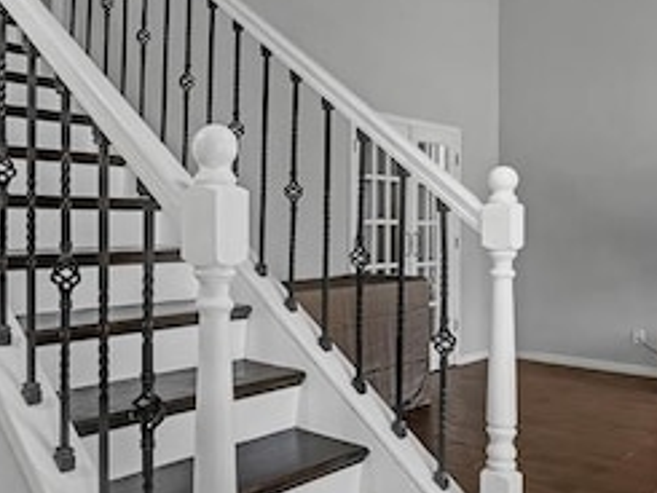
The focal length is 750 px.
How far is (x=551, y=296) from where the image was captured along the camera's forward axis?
6.81 m

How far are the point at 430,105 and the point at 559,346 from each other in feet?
7.81

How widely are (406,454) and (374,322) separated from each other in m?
1.97

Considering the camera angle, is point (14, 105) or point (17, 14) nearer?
point (17, 14)

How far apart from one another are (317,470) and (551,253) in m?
5.12

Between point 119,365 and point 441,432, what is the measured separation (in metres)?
0.89

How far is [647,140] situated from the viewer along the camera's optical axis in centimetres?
642

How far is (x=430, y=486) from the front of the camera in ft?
7.25

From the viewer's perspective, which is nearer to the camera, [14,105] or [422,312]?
[14,105]

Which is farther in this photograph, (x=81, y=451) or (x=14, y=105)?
(x=14, y=105)

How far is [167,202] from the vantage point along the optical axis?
4.20 feet

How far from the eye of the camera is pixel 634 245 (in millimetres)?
6480

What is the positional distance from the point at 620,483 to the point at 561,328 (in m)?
2.99

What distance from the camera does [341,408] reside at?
231 cm

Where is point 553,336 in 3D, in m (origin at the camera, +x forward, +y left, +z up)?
(6.85, -1.81, -0.75)

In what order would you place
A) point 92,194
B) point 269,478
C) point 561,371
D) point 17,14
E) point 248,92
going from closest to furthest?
point 17,14 → point 269,478 → point 92,194 → point 248,92 → point 561,371

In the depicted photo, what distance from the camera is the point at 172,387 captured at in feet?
6.83

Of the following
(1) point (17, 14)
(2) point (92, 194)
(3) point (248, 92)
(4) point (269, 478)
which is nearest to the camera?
(1) point (17, 14)

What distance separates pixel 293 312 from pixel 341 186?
2.59m

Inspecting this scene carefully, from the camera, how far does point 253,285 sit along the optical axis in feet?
8.25

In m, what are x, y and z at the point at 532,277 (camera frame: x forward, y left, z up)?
(6.87, -1.65, -0.26)

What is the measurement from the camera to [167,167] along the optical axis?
4.28ft

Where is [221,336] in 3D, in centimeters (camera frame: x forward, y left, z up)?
(129, 19, -15)
